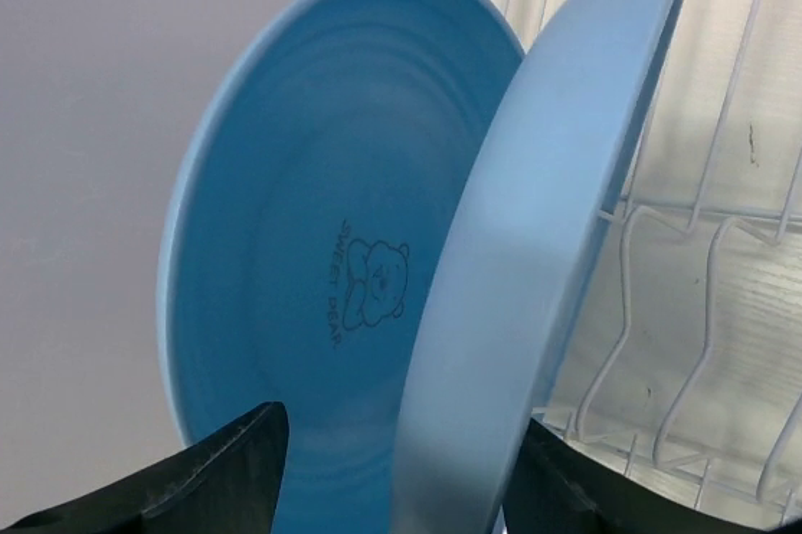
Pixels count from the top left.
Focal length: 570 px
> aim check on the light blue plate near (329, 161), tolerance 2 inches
Yep.
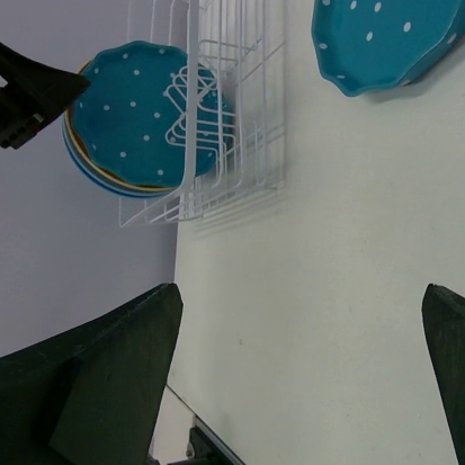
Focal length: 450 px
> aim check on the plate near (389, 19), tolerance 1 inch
Nope.
